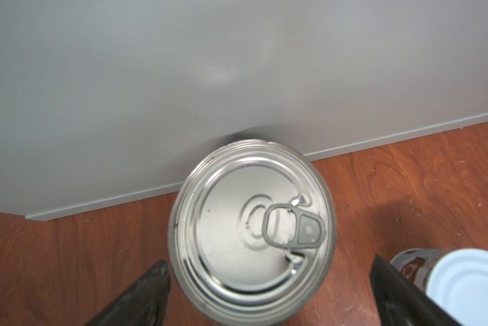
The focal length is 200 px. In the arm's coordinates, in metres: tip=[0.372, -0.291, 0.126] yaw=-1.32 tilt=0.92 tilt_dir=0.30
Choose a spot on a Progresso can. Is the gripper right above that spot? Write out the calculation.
Progresso can: at (252, 231)
Where the gripper would land: (269, 270)
Offset right in the image ≈ -0.009 m
Offset up in the image ≈ 0.017 m
Image right, in the arm's axes = (cos(yaw), sin(yaw)) = (cos(-1.32), sin(-1.32)) = (0.248, -0.969)
Image up, in the arm's axes = (-sin(yaw), cos(yaw)) = (0.969, 0.248)
Move = offset right · image right + offset up · image up = -0.009 · (0.248, -0.969) + 0.017 · (0.969, 0.248) = (0.014, 0.013) m
Goal = tip + move = (0.372, -0.291) + (0.014, 0.013) = (0.386, -0.278) m
Length of the move = √(0.014² + 0.013²) = 0.019 m
Lined up (within 0.02 m)? 0.019 < 0.02, so yes
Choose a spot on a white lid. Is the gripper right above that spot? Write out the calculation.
White lid: at (478, 286)
Where the gripper would land: (269, 270)
Offset right in the image ≈ 0.128 m
Offset up in the image ≈ -0.010 m
Image right, in the arm's axes = (cos(yaw), sin(yaw)) = (cos(-1.32), sin(-1.32)) = (0.248, -0.969)
Image up, in the arm's axes = (-sin(yaw), cos(yaw)) = (0.969, 0.248)
Move = offset right · image right + offset up · image up = 0.128 · (0.248, -0.969) + (-0.010) · (0.969, 0.248) = (0.022, -0.127) m
Goal = tip + move = (0.372, -0.291) + (0.022, -0.127) = (0.394, -0.418) m
Length of the move = √(0.022² + (-0.127)²) = 0.129 m
Lined up (within 0.02 m)? 0.129 ≥ 0.02, so no
